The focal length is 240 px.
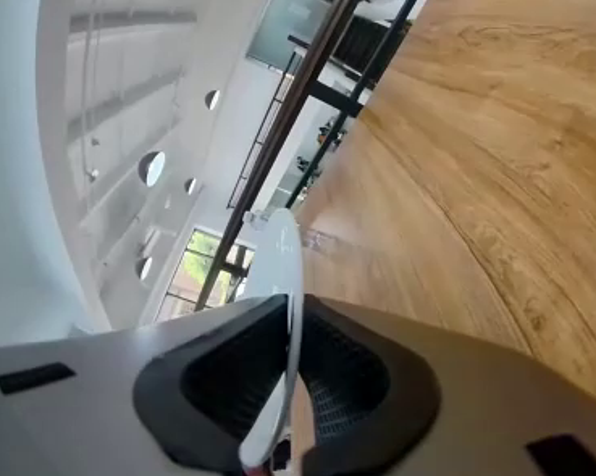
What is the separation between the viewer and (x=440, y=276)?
0.315 metres

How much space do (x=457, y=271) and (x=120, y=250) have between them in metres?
5.136

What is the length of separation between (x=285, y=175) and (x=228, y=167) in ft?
5.292

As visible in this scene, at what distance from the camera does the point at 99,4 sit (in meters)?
1.452

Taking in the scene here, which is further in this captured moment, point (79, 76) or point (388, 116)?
point (79, 76)

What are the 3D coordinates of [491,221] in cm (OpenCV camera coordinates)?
(23.8, -0.9, 25.8)

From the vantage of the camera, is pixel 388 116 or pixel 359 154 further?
pixel 359 154

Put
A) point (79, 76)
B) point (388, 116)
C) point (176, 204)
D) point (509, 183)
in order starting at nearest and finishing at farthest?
point (509, 183), point (388, 116), point (79, 76), point (176, 204)

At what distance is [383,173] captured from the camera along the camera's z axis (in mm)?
508

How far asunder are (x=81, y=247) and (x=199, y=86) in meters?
4.424

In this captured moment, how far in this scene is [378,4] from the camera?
8.509ft

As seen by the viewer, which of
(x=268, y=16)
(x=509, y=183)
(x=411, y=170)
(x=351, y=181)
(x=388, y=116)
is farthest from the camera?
(x=268, y=16)

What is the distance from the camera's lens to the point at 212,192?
636.1 centimetres

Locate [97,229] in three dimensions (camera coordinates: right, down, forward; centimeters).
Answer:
(-325.4, 2.8, 334.7)

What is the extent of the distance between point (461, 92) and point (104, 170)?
14.481 feet

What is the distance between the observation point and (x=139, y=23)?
2.251 m

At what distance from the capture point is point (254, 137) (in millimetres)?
5488

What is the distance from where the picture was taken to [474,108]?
0.301 m

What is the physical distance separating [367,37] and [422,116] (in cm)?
482.9

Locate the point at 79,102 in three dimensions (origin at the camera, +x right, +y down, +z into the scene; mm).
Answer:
(-2845, -1573, 2143)

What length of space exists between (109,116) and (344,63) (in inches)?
172.10

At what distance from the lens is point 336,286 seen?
1.824 ft

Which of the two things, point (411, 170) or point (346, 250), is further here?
point (346, 250)
